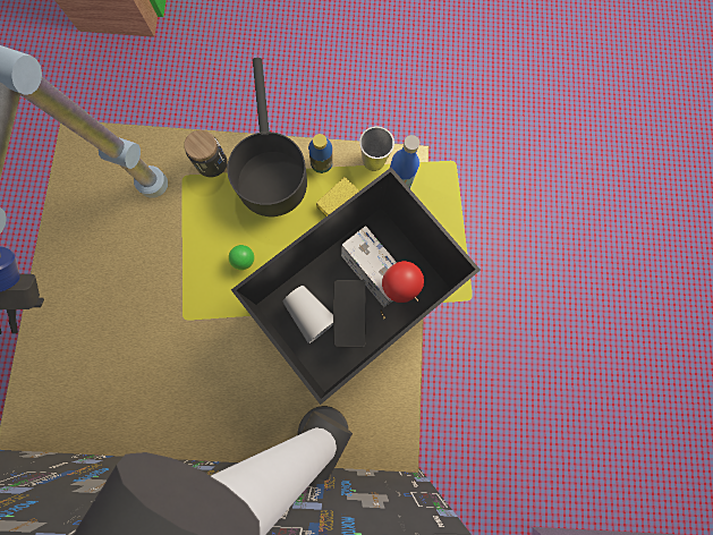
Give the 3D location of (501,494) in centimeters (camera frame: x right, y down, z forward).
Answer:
(57.2, 89.5, 191.3)

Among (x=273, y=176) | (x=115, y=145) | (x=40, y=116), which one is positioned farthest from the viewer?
(x=40, y=116)

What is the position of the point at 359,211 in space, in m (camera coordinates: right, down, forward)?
(0.007, -0.119, 1.030)

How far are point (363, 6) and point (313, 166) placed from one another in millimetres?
1571

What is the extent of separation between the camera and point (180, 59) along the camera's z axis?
2237 millimetres

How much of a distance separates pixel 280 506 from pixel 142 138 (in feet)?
3.33

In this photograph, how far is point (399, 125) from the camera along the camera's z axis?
2210mm

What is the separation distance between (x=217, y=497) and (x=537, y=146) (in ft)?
7.39

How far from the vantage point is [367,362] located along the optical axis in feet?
2.82

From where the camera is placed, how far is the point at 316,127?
2.19 m

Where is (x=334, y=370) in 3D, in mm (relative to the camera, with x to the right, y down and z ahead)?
(-47, 225, 1068)

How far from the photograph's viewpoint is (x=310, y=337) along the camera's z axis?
101.4cm

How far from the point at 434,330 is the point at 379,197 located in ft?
3.62

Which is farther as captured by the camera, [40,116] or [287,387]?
[40,116]

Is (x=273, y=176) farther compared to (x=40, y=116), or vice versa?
(x=40, y=116)

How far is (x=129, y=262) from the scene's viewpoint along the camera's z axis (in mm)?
1103

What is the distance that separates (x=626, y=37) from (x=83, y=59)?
2562mm

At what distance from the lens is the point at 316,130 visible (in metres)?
2.19

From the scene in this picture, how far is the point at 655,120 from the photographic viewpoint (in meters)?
2.26

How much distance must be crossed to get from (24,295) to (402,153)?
0.70m

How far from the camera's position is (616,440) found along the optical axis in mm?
1969

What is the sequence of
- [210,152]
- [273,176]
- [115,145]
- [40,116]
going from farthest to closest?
[40,116], [273,176], [210,152], [115,145]
